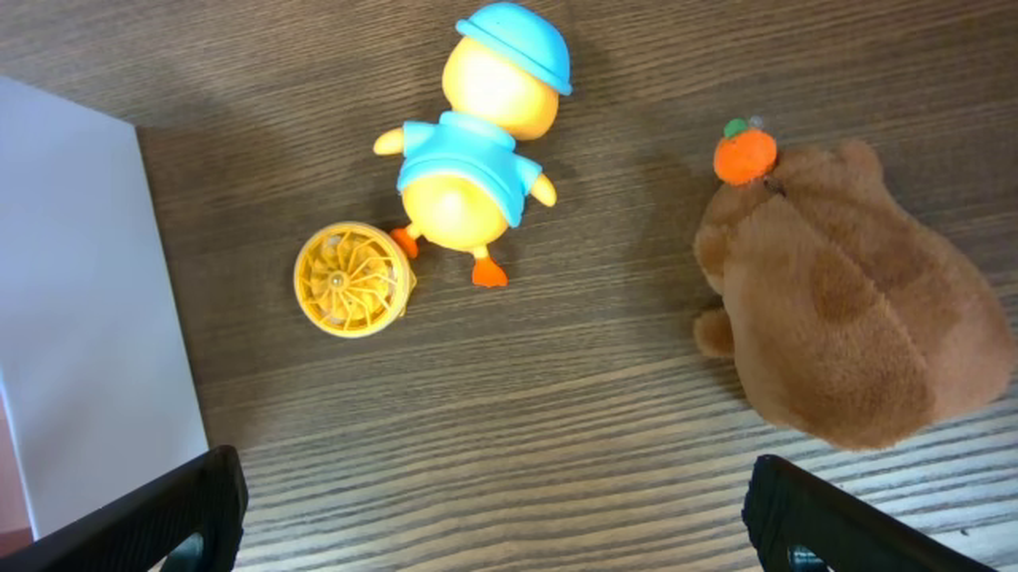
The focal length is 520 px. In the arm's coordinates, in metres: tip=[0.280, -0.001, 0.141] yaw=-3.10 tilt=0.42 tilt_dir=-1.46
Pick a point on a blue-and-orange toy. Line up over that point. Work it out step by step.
Blue-and-orange toy: at (468, 181)
Spot straight below the gripper: (515, 354)
Error right in the picture ≈ -0.018 m
Error up in the picture ≈ 0.073 m
Picture right, in the arm's axes = (cos(yaw), sin(yaw)) = (cos(-3.10), sin(-3.10)) = (-0.999, -0.042)
Picture up, in the arm's axes = (-sin(yaw), cos(yaw)) = (0.042, -0.999)
Move = error right × picture right + error up × picture up = -0.018 × (-0.999, -0.042) + 0.073 × (0.042, -0.999) = (0.021, -0.072) m
Goal = tip + move = (0.280, -0.001) + (0.021, -0.072) = (0.301, -0.073) m
Length of the move = √(0.021² + (-0.072)²) = 0.075 m
Lined up already (within 0.02 m)? 0.075 ≥ 0.02, so no
